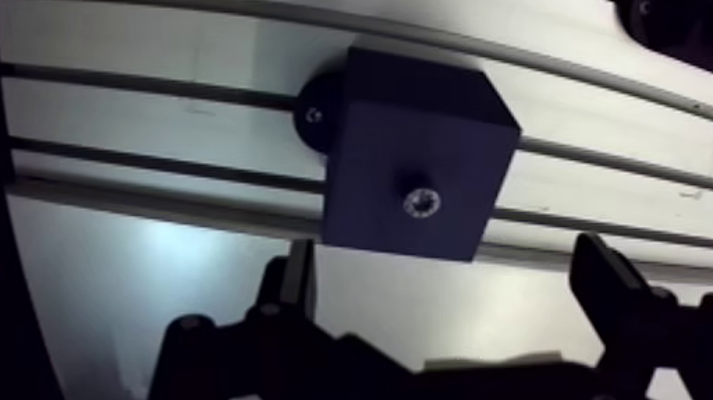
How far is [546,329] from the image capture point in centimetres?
37.9

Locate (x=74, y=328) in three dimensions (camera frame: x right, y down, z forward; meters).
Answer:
(-0.217, 0.100, 0.363)

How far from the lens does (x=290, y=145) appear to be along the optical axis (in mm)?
297

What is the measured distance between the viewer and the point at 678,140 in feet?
0.986

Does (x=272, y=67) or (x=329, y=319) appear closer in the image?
(x=272, y=67)

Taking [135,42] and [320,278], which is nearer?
[135,42]

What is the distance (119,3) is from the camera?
9.69 inches

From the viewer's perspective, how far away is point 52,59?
0.850 ft

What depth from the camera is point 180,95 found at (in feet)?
0.915

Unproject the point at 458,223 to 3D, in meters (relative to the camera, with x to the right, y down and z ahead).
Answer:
(0.047, 0.011, 0.243)

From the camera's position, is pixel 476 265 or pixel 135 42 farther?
pixel 476 265

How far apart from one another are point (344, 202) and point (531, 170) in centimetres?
13.6

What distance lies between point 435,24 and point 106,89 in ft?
0.602

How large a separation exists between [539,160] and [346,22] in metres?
0.140

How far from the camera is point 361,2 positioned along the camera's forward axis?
25.3 cm

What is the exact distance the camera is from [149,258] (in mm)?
326

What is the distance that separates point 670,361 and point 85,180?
1.048 ft
